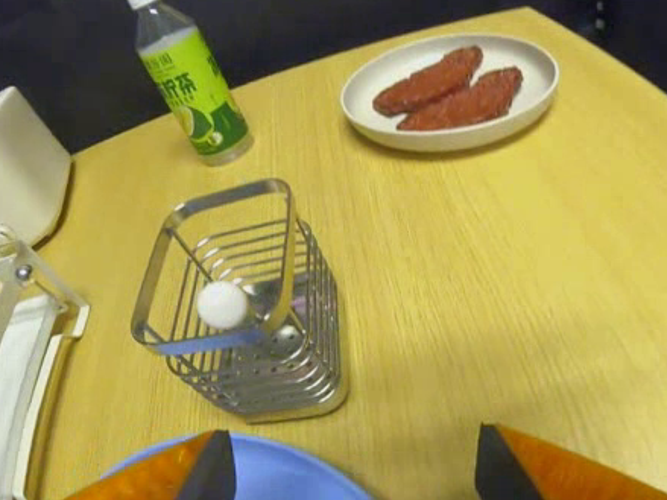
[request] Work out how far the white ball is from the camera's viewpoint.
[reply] Maybe 21.0 centimeters.
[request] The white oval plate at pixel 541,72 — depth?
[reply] The depth is 40.2 centimeters.
